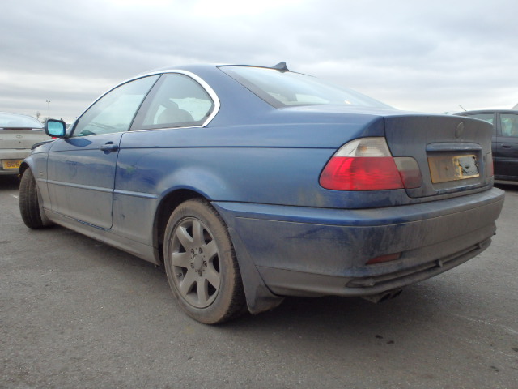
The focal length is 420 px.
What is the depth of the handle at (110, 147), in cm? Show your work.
Edges: (99, 149), (118, 145)
Physical size ≈ 11.3 cm
Size in pixels = sqrt((118 - 99)^2 + (149 - 145)^2) = 19 px
Depth = focal length * physical size / size in pixels = 420 * 11.3 / 19 = 249.8 cm
